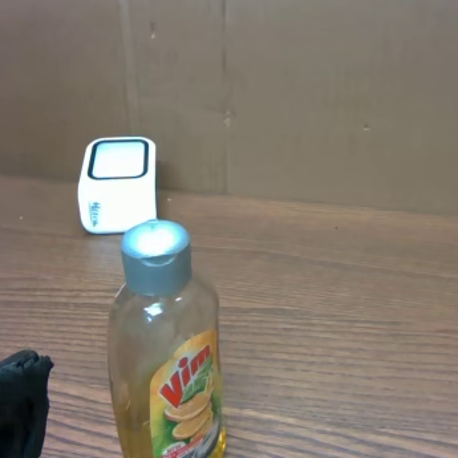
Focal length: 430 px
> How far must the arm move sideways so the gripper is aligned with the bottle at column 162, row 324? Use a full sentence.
To line the gripper up with the bottle at column 162, row 324, it needs to move 5.2 cm to the left.
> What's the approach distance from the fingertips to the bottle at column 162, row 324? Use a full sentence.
The gripper's remaining advance to be level with the bottle at column 162, row 324 is 8.7 cm.
